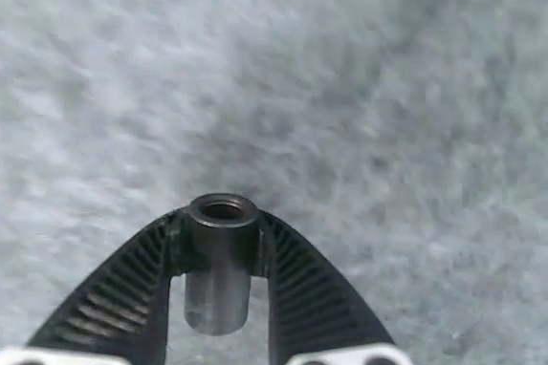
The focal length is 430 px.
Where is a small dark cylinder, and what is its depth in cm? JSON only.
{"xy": [221, 233], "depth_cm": 10.8}
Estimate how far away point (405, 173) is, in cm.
12.7
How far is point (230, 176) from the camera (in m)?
0.127
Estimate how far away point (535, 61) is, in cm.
11.6
